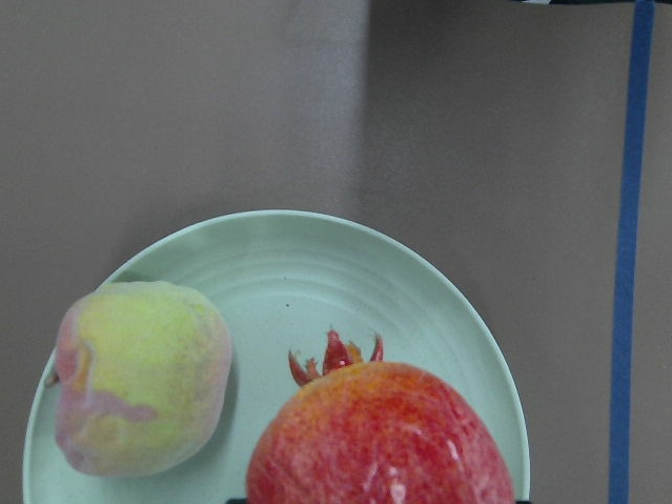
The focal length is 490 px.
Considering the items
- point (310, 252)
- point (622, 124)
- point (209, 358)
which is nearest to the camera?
point (209, 358)

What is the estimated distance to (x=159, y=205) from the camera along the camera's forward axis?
261 millimetres

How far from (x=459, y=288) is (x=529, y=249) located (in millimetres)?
43

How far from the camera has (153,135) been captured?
26.5cm

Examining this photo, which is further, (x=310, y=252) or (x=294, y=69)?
(x=294, y=69)

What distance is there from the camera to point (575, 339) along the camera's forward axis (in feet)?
0.824

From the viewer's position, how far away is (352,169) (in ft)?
0.859

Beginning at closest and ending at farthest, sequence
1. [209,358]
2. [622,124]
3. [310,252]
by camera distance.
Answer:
[209,358], [310,252], [622,124]

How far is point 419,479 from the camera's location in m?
0.144

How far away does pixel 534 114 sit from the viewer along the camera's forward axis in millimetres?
265

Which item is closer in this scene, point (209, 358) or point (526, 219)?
point (209, 358)

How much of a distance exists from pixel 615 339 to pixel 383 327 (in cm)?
12.1

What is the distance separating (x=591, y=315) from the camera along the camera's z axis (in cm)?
25.3

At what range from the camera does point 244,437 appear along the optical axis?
24.2 centimetres

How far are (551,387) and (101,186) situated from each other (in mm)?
260

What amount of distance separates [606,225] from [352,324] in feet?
0.475

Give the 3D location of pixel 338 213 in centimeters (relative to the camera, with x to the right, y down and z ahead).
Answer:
(0.1, -2.1, 25.9)

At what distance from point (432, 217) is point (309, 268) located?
0.071 meters

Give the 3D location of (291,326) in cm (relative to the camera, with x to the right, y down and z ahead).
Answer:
(-2.2, 3.8, 24.7)

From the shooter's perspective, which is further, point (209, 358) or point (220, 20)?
point (220, 20)

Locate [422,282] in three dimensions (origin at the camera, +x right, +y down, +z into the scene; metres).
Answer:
(0.042, 0.015, 0.235)

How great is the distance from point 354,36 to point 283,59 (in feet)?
0.138

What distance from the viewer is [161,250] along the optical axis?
22.8 cm
